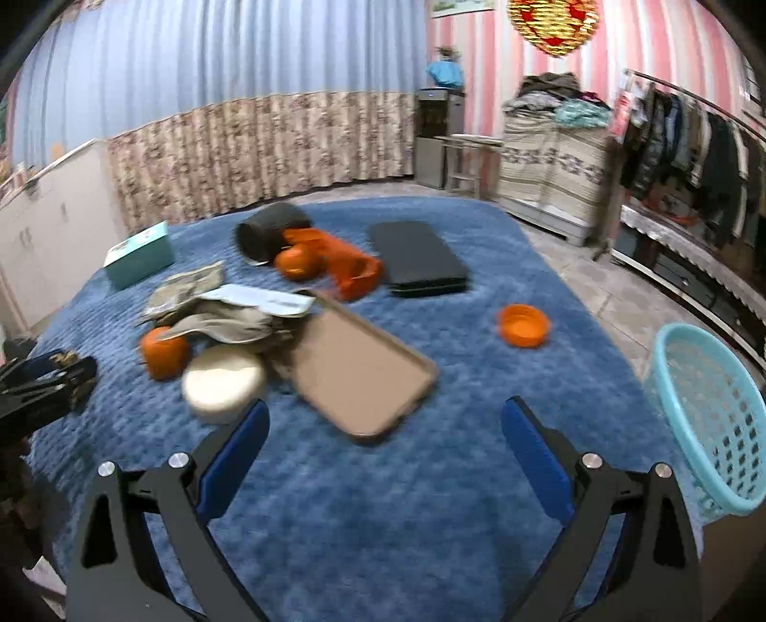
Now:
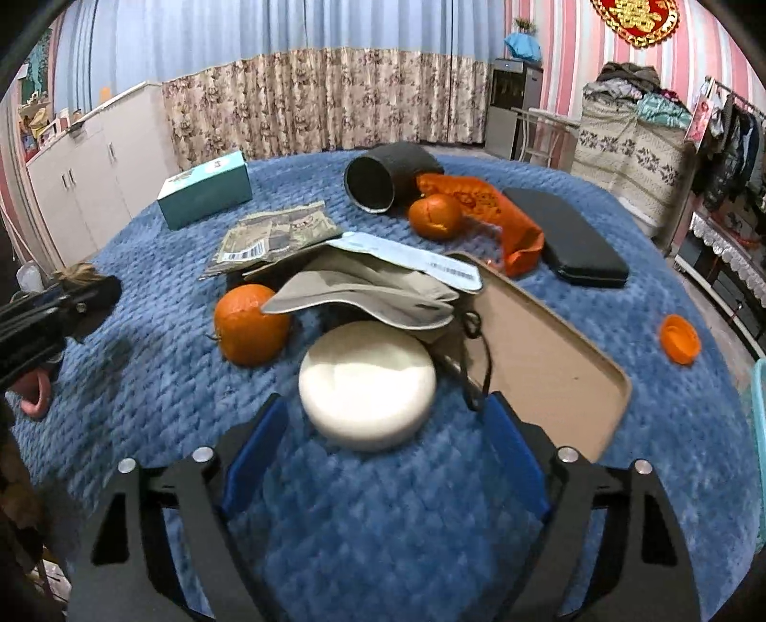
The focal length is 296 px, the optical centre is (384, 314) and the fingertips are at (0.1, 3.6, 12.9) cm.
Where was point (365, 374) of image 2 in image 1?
[217, 375]
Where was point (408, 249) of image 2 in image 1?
[259, 292]
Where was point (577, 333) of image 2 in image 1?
[384, 336]
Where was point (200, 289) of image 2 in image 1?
[136, 335]
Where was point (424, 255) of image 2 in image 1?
[270, 295]
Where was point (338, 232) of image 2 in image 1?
[219, 285]
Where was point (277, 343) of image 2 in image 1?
[178, 363]
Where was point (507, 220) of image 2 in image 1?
[337, 257]
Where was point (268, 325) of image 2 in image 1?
[170, 352]
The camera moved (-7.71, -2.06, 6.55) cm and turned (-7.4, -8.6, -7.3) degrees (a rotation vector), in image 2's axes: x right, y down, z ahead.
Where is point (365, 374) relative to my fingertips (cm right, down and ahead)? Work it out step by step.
In image 1: (217, 375)
Lens distortion: too large to triangulate
Depth by eye ≈ 12.0 cm
Right of the camera = (x - centre x) * depth / focal length = (365 - 384) * 12.0 / 296 = -0.8 cm
Down from the camera = (y - centre y) * depth / focal length = (374 - 314) * 12.0 / 296 = 2.4 cm
Offset = (right, down, depth) - fingertips = (-0.8, 2.4, 12.0) - (0.1, 3.6, 12.9) = (-0.9, -1.2, -0.9) cm
Between the fingers? maybe
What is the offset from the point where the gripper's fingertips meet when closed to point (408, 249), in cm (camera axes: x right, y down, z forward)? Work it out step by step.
In image 1: (259, 292)
Lens distortion: too large to triangulate
Depth by eye ≈ 16.3 cm
Right of the camera = (x - centre x) * depth / focal length = (408 - 384) * 16.3 / 296 = 1.3 cm
Down from the camera = (y - centre y) * depth / focal length = (249 - 314) * 16.3 / 296 = -3.6 cm
Offset = (right, down, depth) - fingertips = (1.3, -3.6, 16.3) - (0.1, 3.6, 12.9) = (1.2, -7.2, 3.4) cm
Between the fingers? no
